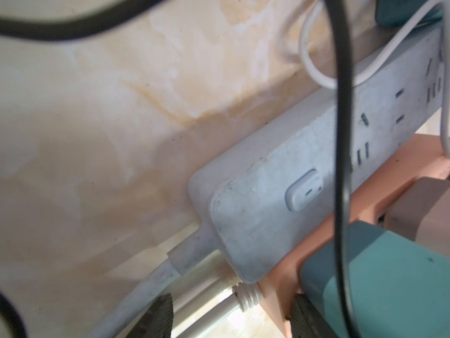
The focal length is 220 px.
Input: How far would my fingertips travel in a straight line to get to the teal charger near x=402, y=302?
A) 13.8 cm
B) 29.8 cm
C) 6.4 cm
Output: C)
